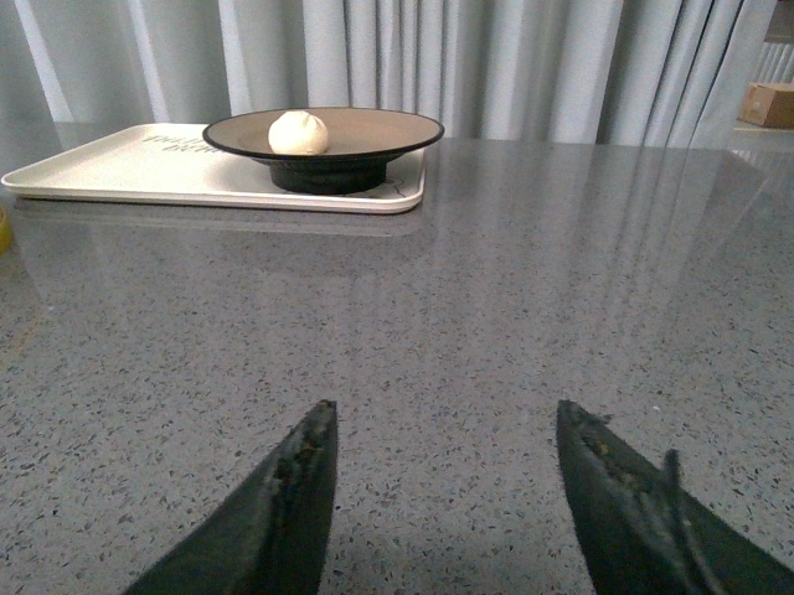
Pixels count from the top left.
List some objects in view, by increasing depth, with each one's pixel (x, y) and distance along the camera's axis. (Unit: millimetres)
yellow object: [5, 228]; 350 mm
white tray: [150, 163]; 540 mm
white curtain: [634, 72]; 632 mm

